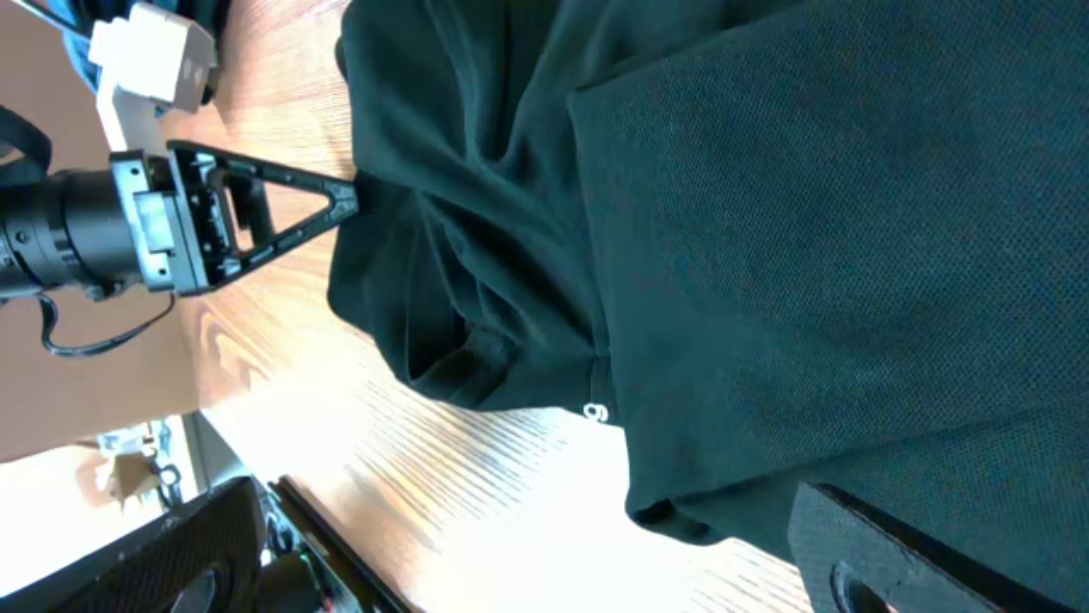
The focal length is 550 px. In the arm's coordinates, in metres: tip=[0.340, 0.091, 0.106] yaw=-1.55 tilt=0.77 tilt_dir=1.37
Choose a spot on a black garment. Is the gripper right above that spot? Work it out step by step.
Black garment: at (724, 227)
Going straight down, the gripper lands at: (733, 382)
Offset right in the picture: about -0.006 m
Offset up in the picture: about 0.041 m
Picture right, in the arm's axes = (cos(yaw), sin(yaw)) = (cos(-1.55), sin(-1.55)) = (0.021, -1.000)
Picture up, in the arm's axes = (-sin(yaw), cos(yaw)) = (1.000, 0.021)
Move = offset right * picture right + offset up * picture up = -0.006 * (0.021, -1.000) + 0.041 * (1.000, 0.021) = (0.041, 0.007) m
New position = tip + move = (0.340, 0.091) + (0.041, 0.007) = (0.381, 0.098) m
Distance to move = sqrt(0.041^2 + 0.007^2) = 0.042 m
Lined up (within 0.02 m)? 0.042 >= 0.02, so no
